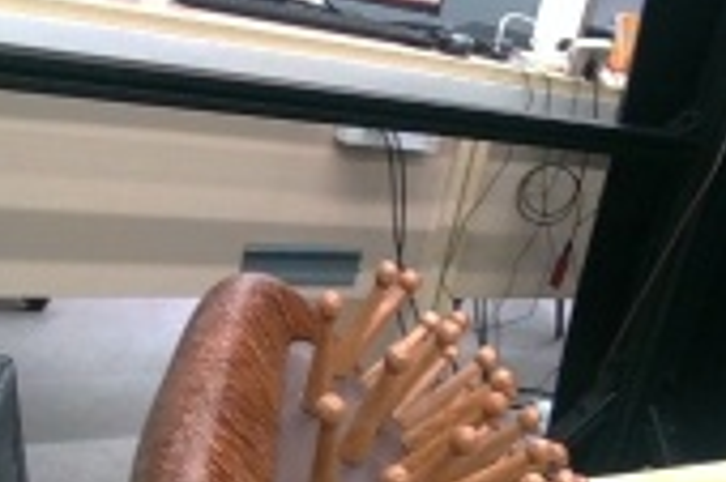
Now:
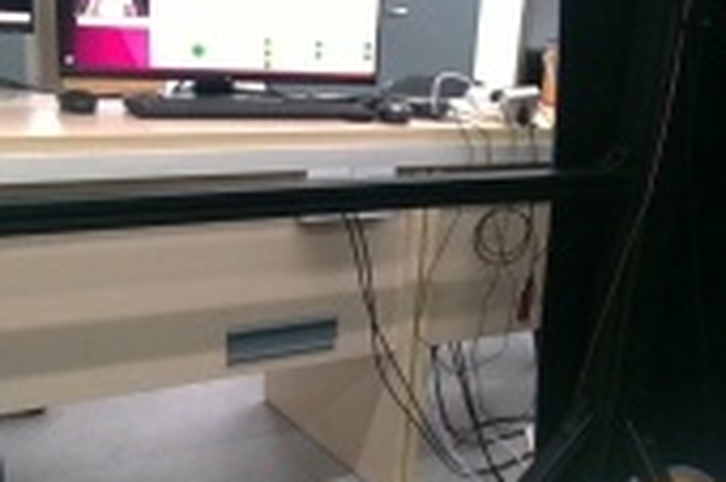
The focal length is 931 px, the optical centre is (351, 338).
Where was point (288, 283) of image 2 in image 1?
[316, 207]
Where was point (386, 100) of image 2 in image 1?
[448, 30]
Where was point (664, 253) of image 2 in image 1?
[721, 233]
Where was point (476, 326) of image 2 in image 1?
[504, 285]
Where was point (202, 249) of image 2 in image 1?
[231, 155]
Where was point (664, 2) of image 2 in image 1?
out of view
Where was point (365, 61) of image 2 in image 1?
out of view
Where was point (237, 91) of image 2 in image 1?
out of view
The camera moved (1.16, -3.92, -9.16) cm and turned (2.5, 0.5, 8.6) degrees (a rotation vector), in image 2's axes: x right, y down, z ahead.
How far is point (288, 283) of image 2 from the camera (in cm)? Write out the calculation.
In image 1: (316, 207)
Lens distortion: small
Without the rotation = (316, 207) rotated by (-2.5, -0.5, -8.6) degrees = (292, 255)
Shift in y = 255 - 283 = -28 px
Pixels from centre = 255 - 338 = -83 px
Depth = (focal length * move down - pixels from centre * move ahead) / shift = (931 * (-3.92) - (-83) * (-9.16)) / (-28) = (-3649.52 - 760.28) / (-28) = -4409.8 / (-28) = 157.5 cm
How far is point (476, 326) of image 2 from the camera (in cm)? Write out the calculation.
In image 1: (504, 285)
Lens distortion: small
Without the rotation = (504, 285) rotated by (-2.5, -0.5, -8.6) degrees = (489, 304)
Shift in y = 304 - 326 = -22 px
Pixels from centre = 304 - 338 = -34 px
Depth = (focal length * move down - pixels from centre * move ahead) / shift = (931 * (-3.92) - (-34) * (-9.16)) / (-22) = (-3649.52 - 311.44) / (-22) = -3960.96 / (-22) = 180.0 cm
